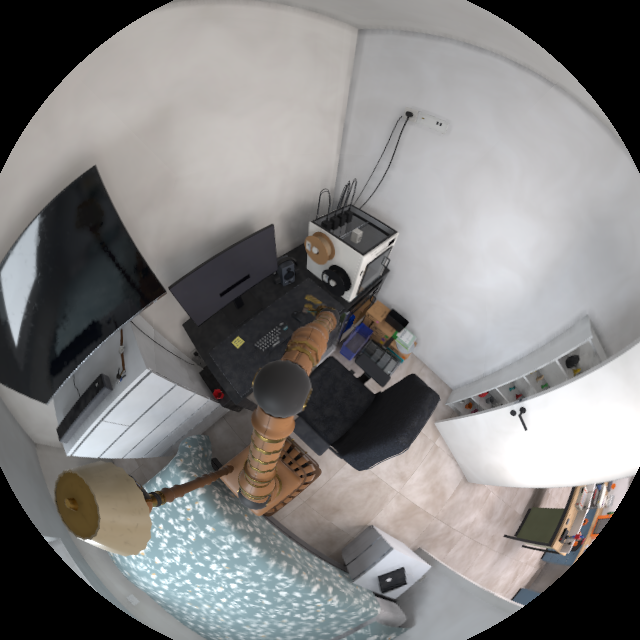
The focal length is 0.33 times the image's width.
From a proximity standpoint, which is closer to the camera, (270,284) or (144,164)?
(144,164)

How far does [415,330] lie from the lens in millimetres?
1895

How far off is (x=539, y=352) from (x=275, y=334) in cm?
183.7

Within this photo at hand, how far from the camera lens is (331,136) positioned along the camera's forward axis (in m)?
1.068

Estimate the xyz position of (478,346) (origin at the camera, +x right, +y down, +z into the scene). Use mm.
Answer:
(1302, 218, 1396)

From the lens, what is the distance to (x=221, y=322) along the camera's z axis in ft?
4.292

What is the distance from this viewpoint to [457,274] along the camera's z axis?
1229 millimetres

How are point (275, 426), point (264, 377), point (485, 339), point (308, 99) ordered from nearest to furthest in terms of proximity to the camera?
1. point (264, 377)
2. point (275, 426)
3. point (308, 99)
4. point (485, 339)

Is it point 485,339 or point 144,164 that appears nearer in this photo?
point 144,164

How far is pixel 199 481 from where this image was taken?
1.740 ft

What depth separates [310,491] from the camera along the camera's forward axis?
1392 mm

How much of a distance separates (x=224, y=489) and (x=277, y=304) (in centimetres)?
130.3

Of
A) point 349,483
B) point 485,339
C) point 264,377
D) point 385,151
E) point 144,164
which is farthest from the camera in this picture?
point 349,483

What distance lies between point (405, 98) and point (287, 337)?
164.8cm

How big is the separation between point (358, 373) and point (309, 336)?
154.5 cm

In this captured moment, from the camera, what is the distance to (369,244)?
1.494m

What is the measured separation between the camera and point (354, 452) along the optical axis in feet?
2.278

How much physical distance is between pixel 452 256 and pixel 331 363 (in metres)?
1.110

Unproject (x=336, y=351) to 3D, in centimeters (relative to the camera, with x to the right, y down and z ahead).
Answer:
(16.2, 31.0, 206.8)

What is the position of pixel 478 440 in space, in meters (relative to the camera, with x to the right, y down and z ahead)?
(1.315, 0.999, 1.209)

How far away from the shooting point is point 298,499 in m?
1.344

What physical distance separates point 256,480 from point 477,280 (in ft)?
5.215

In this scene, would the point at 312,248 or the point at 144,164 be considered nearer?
the point at 144,164
